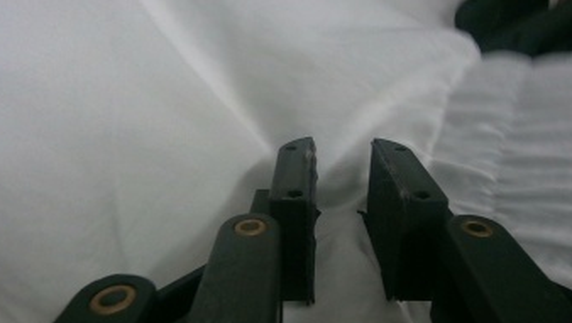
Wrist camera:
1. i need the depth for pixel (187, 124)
Roughly 13.0 centimeters
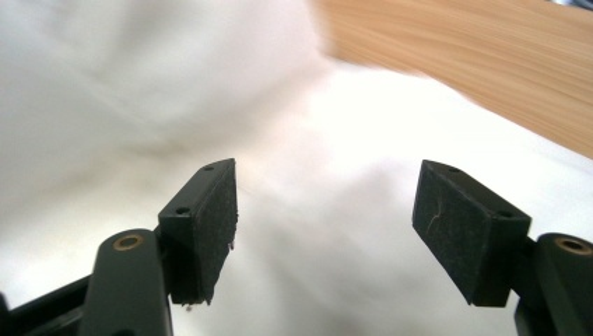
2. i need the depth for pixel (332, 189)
Roughly 19.4 centimeters
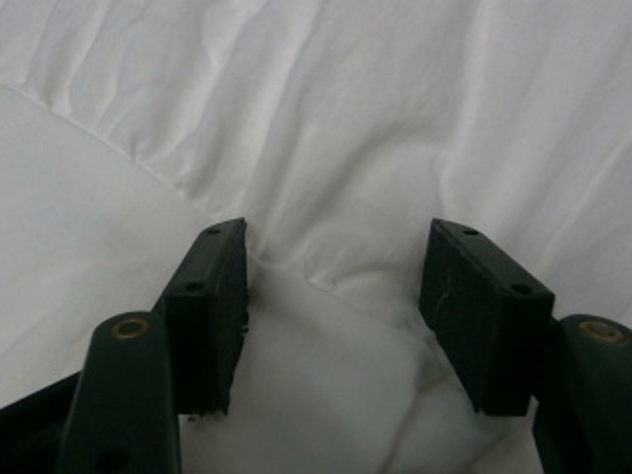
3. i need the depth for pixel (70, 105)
Roughly 17.5 centimeters
